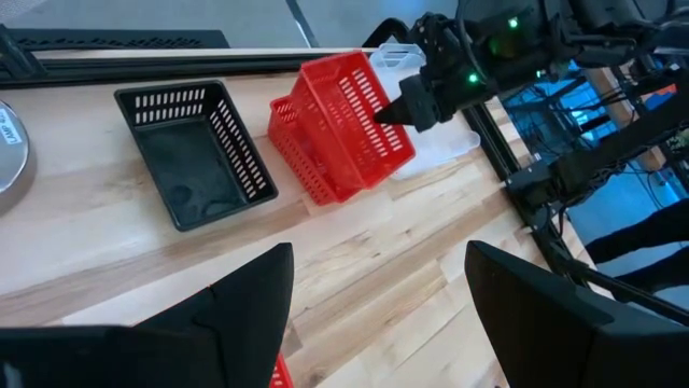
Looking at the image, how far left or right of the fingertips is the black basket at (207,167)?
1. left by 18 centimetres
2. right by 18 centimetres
1.
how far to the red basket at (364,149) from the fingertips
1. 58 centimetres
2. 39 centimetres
2.
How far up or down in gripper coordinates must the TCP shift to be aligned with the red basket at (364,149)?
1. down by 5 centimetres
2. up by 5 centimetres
1.
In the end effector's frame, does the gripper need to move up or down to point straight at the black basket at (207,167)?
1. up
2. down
2.
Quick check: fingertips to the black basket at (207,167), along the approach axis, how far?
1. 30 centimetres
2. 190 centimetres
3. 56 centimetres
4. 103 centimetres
1.
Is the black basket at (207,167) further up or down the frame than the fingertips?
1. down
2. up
2.
